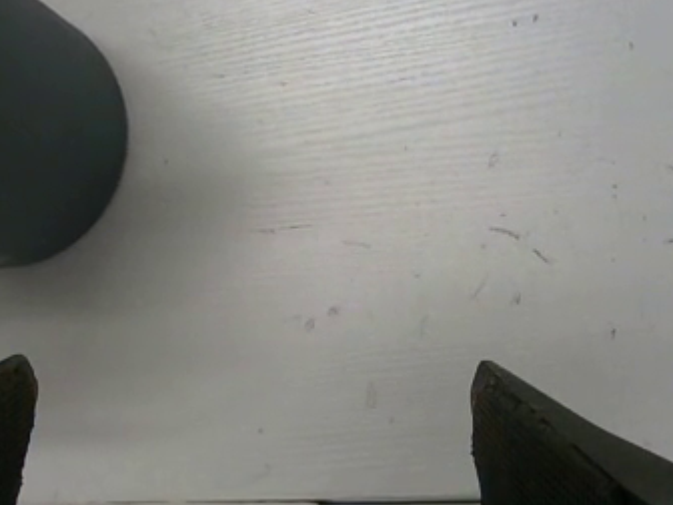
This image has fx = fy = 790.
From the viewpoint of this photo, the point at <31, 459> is 47.3 centimetres away.
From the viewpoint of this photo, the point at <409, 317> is 43.6 centimetres away.
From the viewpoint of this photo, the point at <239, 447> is 45.1 centimetres away.
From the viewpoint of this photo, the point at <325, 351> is 44.3 centimetres away.
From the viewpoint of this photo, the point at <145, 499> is 46.0 centimetres away.
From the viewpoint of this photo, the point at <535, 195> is 42.6 centimetres away.
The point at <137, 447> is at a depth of 46.1 centimetres.
